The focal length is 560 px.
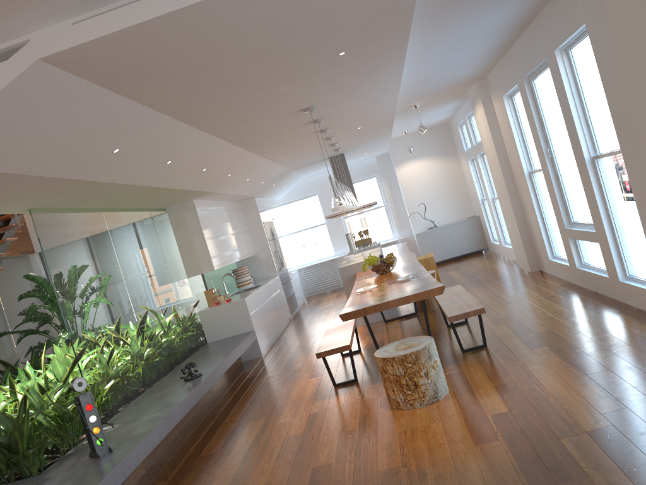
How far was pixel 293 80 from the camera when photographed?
4.10 meters

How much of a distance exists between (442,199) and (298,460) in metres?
8.60

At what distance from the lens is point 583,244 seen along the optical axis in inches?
231

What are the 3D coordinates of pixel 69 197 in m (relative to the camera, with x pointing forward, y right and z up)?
(4.63, -2.10, 0.37)

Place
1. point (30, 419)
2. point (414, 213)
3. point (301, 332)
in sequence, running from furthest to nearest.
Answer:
point (414, 213) > point (301, 332) > point (30, 419)

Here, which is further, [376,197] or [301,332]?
[376,197]

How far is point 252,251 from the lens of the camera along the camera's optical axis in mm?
9781

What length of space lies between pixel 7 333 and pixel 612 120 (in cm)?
701

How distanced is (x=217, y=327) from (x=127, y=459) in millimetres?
3847

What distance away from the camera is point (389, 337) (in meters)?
6.39

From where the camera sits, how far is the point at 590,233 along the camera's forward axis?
5.38 meters

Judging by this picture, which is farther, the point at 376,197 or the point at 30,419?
the point at 376,197

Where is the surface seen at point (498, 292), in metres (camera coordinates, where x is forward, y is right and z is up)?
(7.06, 2.22, -0.62)

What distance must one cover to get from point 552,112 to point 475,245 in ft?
18.8

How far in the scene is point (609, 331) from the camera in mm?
4393

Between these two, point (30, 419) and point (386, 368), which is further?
point (30, 419)

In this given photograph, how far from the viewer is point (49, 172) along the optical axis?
361 cm

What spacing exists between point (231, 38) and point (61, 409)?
3278 mm

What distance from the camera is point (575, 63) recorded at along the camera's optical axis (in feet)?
16.0

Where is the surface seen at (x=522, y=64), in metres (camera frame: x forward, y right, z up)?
(5.88, 2.10, 1.87)

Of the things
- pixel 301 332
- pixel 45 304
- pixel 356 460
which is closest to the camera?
pixel 356 460

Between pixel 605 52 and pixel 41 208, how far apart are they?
15.1 feet

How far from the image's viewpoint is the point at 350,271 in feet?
24.6
